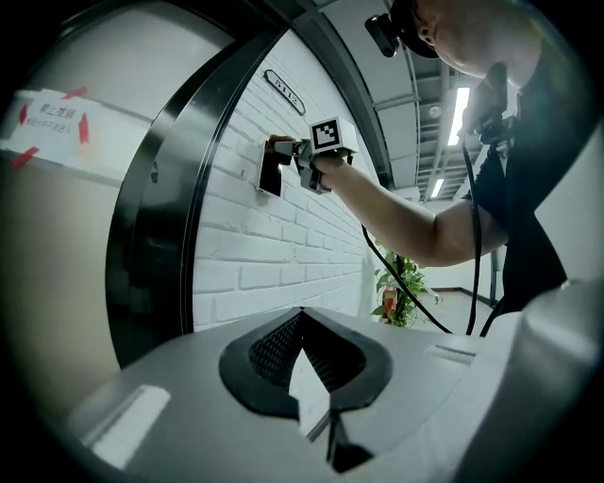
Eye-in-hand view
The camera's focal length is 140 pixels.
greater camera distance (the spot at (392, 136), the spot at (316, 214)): the spot at (392, 136)
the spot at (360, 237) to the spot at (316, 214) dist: 769 mm
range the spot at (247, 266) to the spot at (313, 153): 287 mm
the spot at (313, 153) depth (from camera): 261 mm
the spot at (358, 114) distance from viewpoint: 1867 mm
